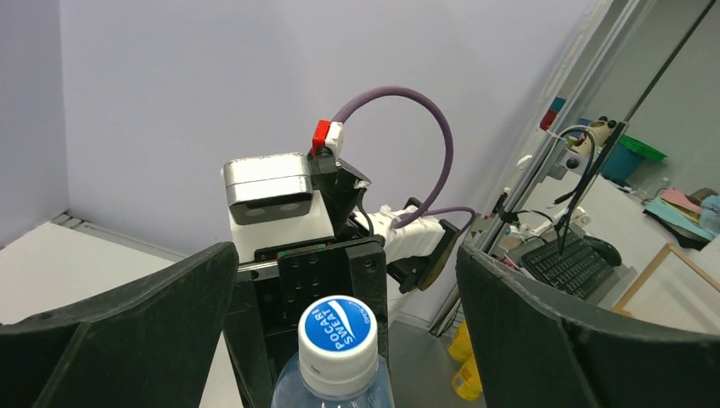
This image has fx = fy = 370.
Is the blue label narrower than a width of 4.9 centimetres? yes
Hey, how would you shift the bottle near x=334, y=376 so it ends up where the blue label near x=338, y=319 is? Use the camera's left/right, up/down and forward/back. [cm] right: 0.1 centimetres / up: 1.8 centimetres / forward: 0.6 centimetres
